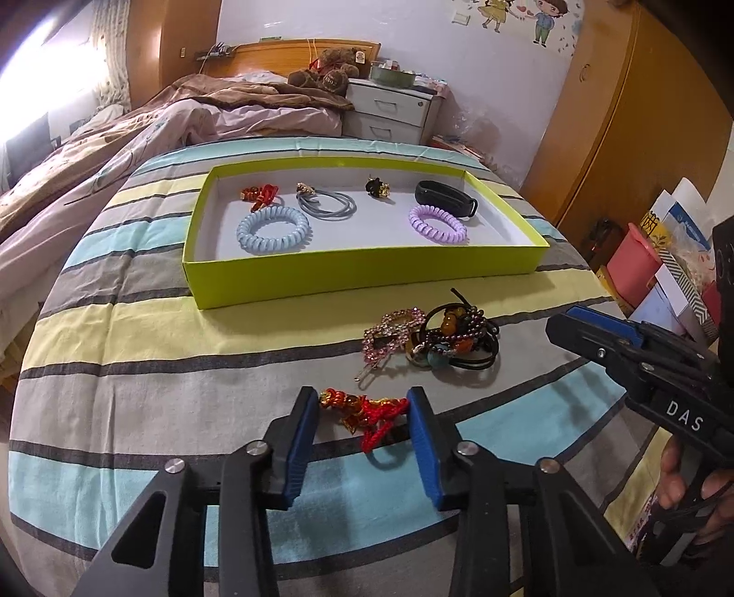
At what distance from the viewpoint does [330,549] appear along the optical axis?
0.279ft

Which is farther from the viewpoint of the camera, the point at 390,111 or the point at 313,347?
the point at 390,111

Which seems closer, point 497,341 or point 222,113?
point 497,341

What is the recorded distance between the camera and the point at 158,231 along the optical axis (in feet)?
0.59

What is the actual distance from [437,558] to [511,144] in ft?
5.98

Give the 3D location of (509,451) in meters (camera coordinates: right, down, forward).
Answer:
(0.076, 0.068, 0.122)

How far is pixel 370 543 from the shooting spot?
8.9 centimetres

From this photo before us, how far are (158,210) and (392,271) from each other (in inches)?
9.03

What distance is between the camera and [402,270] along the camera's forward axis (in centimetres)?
17.2

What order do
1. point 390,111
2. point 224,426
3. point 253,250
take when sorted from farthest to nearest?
1. point 390,111
2. point 253,250
3. point 224,426

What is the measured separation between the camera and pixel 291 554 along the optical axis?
3.16 inches

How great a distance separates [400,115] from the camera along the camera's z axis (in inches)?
39.74

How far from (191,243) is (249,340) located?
6.9 cm

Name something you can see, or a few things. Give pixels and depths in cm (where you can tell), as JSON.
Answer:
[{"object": "purple coil band", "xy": [439, 224]}, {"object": "black wristband", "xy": [447, 199], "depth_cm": 24.8}, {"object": "green tray", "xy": [367, 276], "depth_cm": 16.7}, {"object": "blue coil band", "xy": [274, 230]}, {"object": "red knotted charm", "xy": [367, 413], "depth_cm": 11.9}, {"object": "striped bedspread", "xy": [138, 368], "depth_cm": 11.4}]

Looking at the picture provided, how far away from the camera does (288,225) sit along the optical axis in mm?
205

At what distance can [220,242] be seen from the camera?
182 mm

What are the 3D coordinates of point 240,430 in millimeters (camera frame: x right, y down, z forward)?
(-56, 49, 111)

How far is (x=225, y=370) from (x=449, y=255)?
0.15m
